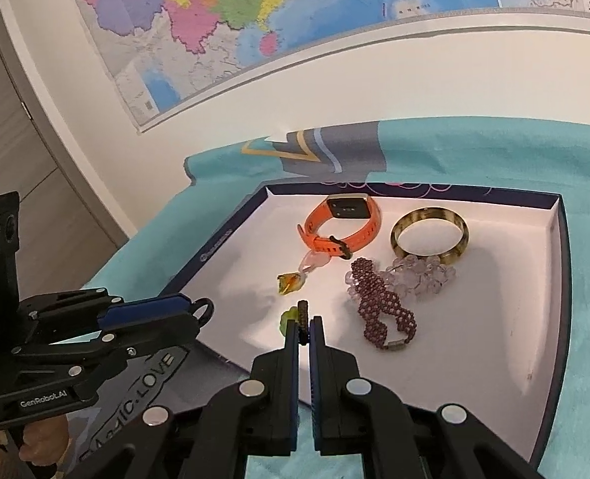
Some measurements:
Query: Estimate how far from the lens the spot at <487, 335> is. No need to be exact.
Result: About 146mm from the camera.
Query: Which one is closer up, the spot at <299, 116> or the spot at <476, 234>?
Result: The spot at <476, 234> is nearer the lens.
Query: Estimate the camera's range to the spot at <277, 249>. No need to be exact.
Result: Depth: 292mm.
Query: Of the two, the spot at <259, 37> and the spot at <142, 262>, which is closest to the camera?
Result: Should be the spot at <259, 37>.
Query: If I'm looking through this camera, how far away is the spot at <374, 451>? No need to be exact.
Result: Roughly 55mm from the viewpoint.
